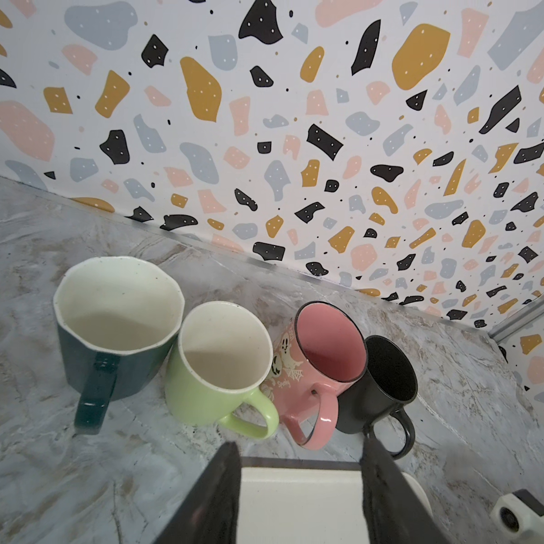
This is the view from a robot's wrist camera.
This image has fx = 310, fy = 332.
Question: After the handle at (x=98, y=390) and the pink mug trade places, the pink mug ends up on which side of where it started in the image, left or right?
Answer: left

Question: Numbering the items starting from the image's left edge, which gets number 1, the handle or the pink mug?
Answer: the handle

